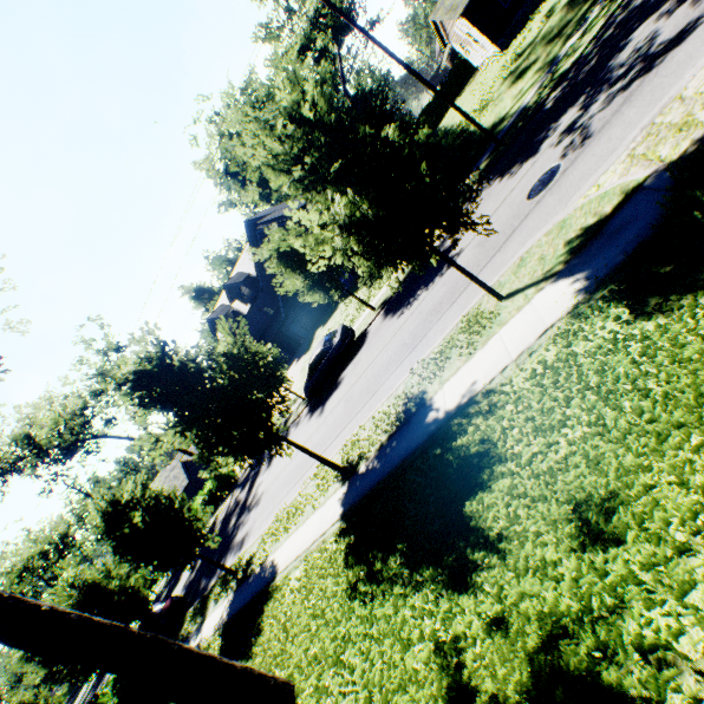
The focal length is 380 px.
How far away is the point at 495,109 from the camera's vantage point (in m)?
20.6

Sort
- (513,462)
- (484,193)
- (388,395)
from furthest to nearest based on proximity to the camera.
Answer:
1. (484,193)
2. (388,395)
3. (513,462)

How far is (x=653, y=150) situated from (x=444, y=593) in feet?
26.1

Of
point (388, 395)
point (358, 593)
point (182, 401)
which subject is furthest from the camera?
point (388, 395)

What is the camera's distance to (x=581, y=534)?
11.8 feet

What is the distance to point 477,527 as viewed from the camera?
4.97m

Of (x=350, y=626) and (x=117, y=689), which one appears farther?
(x=117, y=689)

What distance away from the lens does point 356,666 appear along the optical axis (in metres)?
5.46

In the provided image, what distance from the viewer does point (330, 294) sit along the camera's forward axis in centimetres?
2121

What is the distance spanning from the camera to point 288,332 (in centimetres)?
4553

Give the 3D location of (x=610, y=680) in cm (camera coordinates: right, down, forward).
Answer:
(178, 227, 264)

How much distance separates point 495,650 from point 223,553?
2116 centimetres

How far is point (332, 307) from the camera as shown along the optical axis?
116ft

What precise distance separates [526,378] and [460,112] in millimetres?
14309

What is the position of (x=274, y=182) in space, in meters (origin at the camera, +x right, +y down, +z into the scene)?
(-1.47, -3.23, 7.13)

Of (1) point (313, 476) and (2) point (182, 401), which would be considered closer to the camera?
(2) point (182, 401)

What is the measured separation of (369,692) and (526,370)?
197 inches

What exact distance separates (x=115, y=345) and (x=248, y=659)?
122 feet

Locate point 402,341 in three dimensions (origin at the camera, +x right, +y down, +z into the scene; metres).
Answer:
(1.81, -0.38, 13.55)

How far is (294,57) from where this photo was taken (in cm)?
1733

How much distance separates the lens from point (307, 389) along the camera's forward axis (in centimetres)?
2162

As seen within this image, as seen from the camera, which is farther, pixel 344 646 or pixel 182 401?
pixel 182 401

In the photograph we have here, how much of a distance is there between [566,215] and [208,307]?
226 ft
